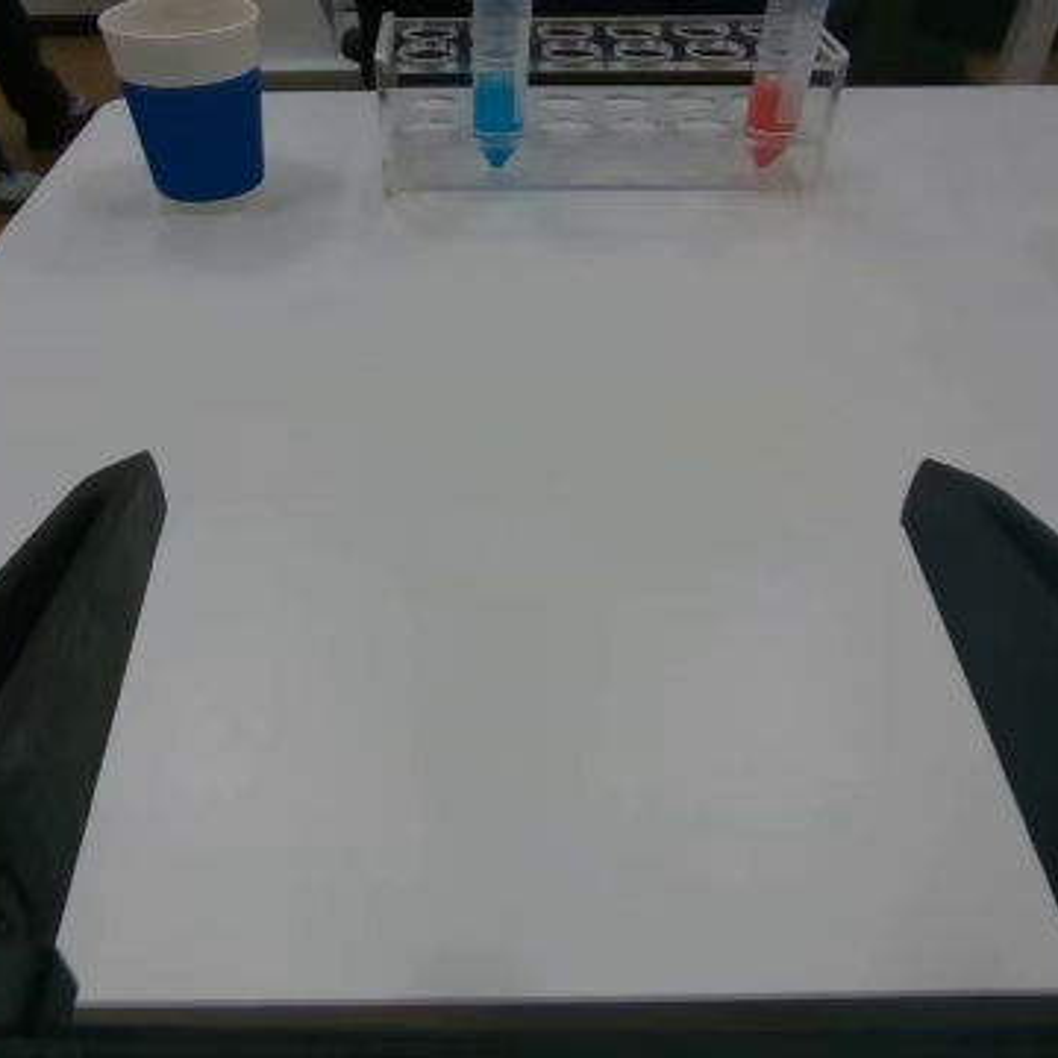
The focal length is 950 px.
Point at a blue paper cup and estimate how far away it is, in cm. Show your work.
Pixel: (186, 42)
Opposite edges: (131, 103), (260, 97)
Size in pixels = sqrt((260 - 131)^2 + (103 - 97)^2) = 129 px
Physical size ≈ 6.2 cm
Distance from the camera = focal length * physical size / size in pixels = 950 * 6.2 / 129 = 45.7 cm
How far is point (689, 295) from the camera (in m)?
0.437
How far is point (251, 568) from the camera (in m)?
0.313
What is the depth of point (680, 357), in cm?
40.0
